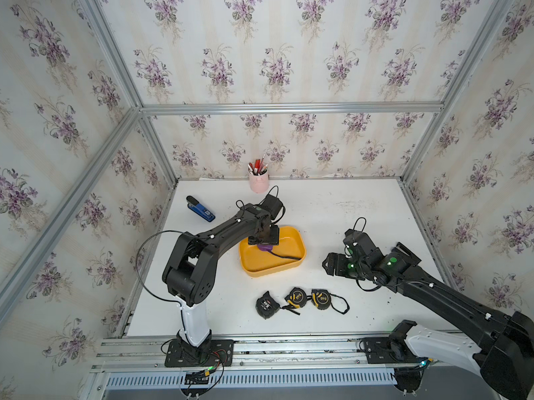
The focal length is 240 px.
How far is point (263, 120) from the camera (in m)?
1.033
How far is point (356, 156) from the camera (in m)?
1.187
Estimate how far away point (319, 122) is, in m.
1.052
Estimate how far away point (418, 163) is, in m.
1.172
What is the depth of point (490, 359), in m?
0.417
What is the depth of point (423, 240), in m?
1.023
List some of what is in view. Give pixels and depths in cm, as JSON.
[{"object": "black tape measure with strap", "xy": [266, 307], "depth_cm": 80.0}, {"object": "red pens in cup", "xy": [258, 169], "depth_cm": 114.0}, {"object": "blue black stapler", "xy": [193, 204], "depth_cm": 106.8}, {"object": "pink pen holder cup", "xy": [259, 183], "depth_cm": 112.1}]
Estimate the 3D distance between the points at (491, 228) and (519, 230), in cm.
8.2
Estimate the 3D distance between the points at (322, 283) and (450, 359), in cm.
42.5
